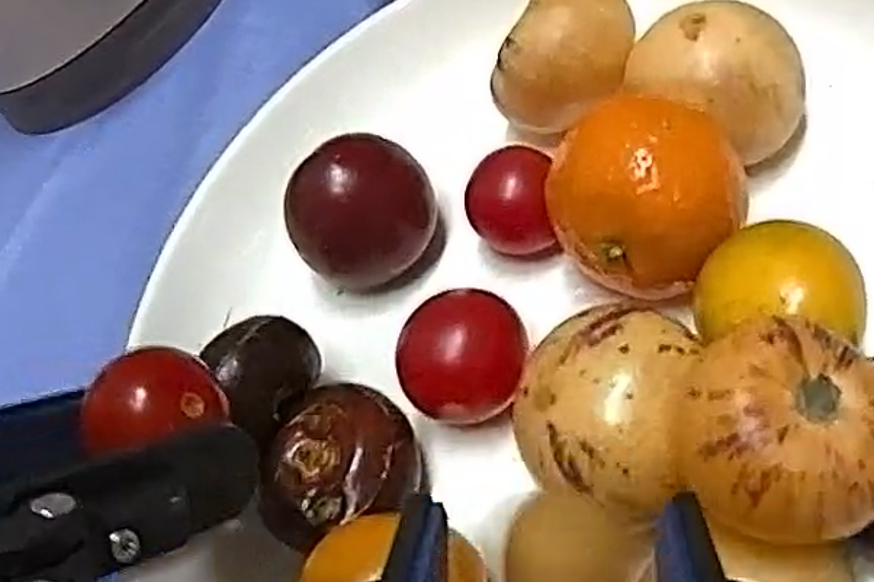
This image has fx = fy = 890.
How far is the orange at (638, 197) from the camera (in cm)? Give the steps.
Actual span ≈ 4.4 cm
Opposite edges: (579, 266), (709, 115)
Span in the image = √((709 - 579)² + (266 - 115)²) = 199 px
Distance = focal length × actual span / span in the image = 890 × 4.4 / 199 = 19.7 cm
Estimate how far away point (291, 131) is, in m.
0.26
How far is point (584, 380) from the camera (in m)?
0.17
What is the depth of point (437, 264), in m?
0.24
